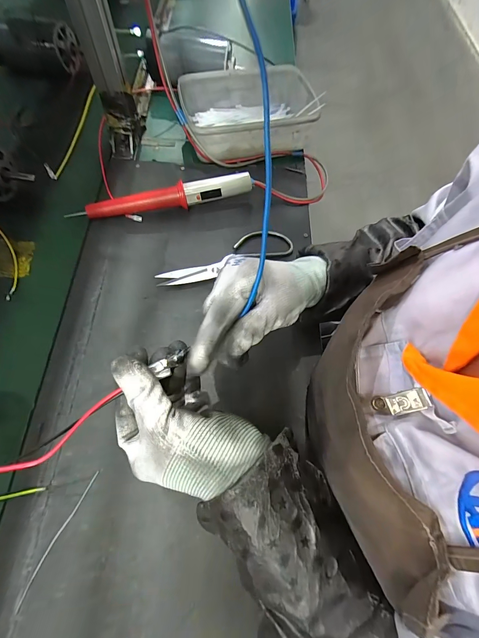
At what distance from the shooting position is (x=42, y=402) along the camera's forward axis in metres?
0.35

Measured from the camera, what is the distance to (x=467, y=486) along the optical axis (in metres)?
0.15

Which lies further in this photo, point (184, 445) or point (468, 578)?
point (184, 445)

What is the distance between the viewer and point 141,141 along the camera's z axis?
55.8 centimetres

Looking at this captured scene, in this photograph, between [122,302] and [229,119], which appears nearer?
[122,302]

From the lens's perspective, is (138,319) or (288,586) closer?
(288,586)

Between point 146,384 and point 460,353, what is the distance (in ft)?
0.67

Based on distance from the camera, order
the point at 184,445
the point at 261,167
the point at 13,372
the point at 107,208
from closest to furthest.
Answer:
the point at 184,445, the point at 13,372, the point at 107,208, the point at 261,167

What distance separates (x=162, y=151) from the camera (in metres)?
0.55

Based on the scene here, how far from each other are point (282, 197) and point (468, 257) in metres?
0.35

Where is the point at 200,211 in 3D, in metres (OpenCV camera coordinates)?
(-0.063, -0.171, 0.481)

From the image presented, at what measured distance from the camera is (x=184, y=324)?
1.308 ft

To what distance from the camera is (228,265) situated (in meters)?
0.26

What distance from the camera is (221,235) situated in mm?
469

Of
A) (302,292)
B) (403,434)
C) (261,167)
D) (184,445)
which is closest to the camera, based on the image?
(403,434)

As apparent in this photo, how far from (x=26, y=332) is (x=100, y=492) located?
0.23 meters

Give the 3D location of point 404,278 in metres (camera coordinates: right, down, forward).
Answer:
(0.117, -0.029, 0.216)

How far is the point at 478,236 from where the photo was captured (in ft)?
0.62

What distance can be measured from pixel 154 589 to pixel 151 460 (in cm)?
17.6

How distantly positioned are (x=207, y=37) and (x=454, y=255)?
2.009 ft

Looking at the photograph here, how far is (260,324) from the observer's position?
0.24 meters

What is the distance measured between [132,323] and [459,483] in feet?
1.18

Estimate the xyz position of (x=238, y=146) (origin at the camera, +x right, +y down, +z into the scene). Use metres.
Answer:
(-0.002, -0.293, 0.513)
